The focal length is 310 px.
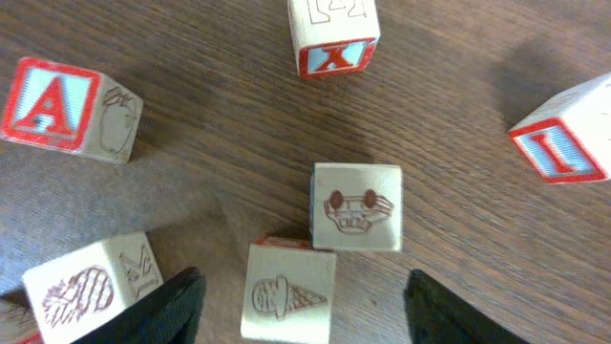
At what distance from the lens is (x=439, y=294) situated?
2.96 inches

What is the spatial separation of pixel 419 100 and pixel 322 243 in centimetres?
8.7

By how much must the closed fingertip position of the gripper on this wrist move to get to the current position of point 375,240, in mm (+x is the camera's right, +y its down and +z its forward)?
(26, -11, 13)

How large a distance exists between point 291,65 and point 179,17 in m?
0.06

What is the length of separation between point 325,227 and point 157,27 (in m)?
0.13

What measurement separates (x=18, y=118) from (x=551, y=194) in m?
0.22

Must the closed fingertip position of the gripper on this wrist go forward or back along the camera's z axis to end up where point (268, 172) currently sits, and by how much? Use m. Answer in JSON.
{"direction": "forward", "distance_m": 0.048}

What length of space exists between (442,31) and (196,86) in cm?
12.4

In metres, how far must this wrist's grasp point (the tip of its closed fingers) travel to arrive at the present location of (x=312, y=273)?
0.01

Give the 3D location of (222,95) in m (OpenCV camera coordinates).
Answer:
(-0.038, -0.036, 0.146)

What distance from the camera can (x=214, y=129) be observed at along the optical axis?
0.14 meters

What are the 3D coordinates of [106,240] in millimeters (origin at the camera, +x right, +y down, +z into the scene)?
(-69, 24, 107)

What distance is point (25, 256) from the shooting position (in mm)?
135

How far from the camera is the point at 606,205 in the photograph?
0.14m

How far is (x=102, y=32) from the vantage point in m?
0.15

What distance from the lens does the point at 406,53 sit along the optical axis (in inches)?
5.95

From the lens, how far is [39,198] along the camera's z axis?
138mm

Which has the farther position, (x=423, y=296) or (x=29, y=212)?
(x=29, y=212)

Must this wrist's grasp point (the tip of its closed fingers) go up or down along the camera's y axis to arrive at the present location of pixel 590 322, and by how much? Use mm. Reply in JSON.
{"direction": "down", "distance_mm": 34}

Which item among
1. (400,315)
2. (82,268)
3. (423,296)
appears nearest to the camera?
(423,296)

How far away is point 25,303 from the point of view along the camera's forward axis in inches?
5.21

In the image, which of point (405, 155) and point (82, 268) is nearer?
point (82, 268)

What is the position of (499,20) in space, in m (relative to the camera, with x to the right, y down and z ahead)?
(0.099, -0.076, 0.155)

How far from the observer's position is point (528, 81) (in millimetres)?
151

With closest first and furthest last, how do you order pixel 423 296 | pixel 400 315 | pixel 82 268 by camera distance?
pixel 423 296
pixel 82 268
pixel 400 315

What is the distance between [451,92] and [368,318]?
11.3 centimetres
